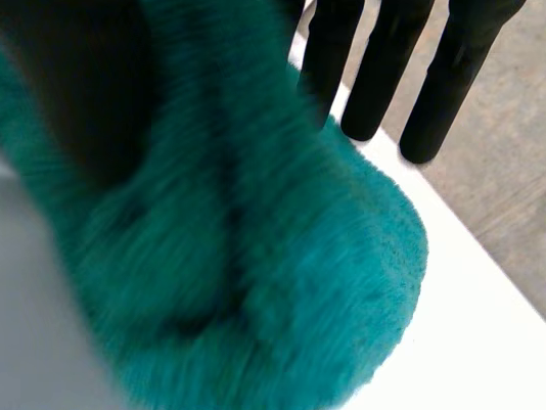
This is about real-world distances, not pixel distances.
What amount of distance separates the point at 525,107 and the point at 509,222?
17.3cm

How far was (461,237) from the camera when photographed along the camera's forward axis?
1.732ft

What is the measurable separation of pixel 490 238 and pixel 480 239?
0.01m

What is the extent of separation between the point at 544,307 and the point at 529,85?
32.2 cm

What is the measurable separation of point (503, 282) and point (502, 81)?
0.31 metres

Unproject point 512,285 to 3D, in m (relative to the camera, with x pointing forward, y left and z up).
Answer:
(0.577, -0.346, -0.116)

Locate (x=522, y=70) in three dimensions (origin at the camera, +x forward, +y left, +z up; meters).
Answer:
(0.592, -0.379, 0.204)

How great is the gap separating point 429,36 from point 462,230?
1.161ft

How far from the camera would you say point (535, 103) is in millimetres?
579

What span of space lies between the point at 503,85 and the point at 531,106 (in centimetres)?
5.3

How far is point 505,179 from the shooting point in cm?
59.7

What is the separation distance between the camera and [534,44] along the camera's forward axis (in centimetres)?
58.4

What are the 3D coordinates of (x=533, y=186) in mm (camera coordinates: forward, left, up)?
(574, -377, 27)

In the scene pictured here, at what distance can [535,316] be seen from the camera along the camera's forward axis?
0.51 metres

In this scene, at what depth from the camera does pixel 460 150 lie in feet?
2.10

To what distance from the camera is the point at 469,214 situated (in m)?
0.62

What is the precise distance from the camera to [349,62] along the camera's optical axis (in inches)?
30.60

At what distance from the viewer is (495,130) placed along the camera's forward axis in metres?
0.61
